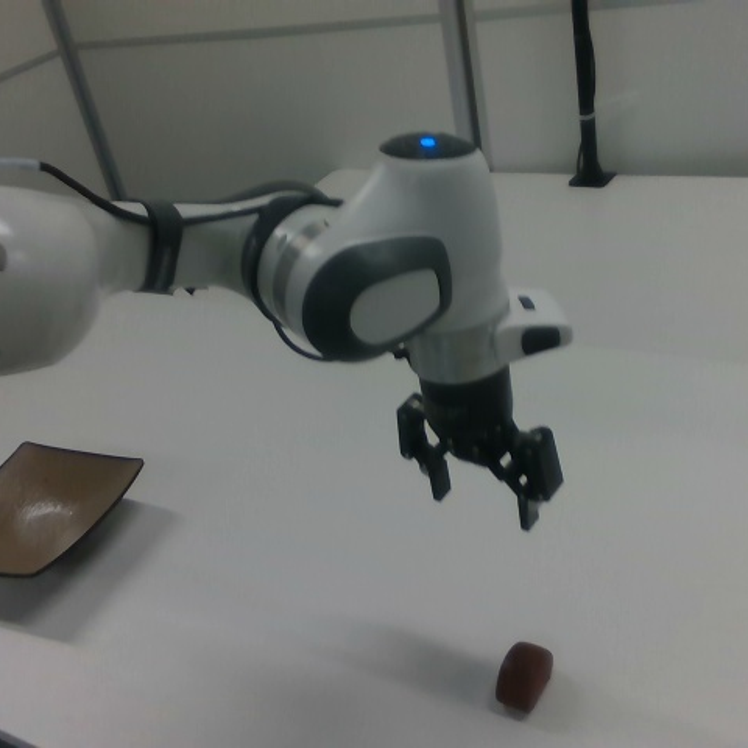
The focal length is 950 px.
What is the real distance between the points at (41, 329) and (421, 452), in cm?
41.3
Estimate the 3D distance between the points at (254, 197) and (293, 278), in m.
0.109
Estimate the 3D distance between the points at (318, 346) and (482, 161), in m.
0.173
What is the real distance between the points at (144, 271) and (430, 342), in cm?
21.3
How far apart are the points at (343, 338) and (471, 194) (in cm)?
13.4
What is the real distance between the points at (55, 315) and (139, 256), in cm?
14.2
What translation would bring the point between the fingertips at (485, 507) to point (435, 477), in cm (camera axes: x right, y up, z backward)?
-4.5, 2.6, -0.4
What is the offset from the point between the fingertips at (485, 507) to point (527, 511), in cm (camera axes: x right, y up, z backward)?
3.2, 0.2, 4.3
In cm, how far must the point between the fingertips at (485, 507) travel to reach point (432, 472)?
5.7
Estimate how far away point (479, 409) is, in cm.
74.9
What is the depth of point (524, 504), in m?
0.803
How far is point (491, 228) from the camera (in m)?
0.675
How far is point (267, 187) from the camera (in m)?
0.722
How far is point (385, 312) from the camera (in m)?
0.636
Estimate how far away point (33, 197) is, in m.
0.532
